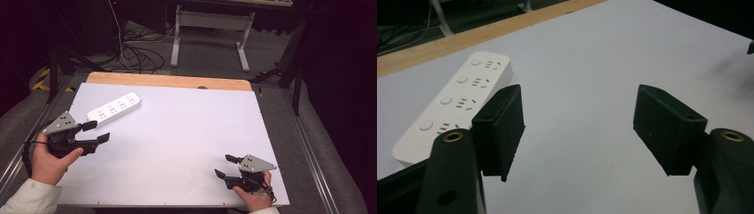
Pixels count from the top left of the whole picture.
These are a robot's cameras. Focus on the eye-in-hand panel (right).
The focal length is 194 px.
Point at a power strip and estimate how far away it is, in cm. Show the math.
Pixel: (453, 104)
Opposite edges: (405, 165), (502, 54)
Apparent span = sqrt((502 - 405)^2 + (165 - 54)^2) = 147 px
Physical span: about 20.2 cm
Distance = focal length * physical span / apparent span = 194 * 20.2 / 147 = 26.7 cm
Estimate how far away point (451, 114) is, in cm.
24.4
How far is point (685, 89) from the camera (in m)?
0.351
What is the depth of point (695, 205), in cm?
22.2
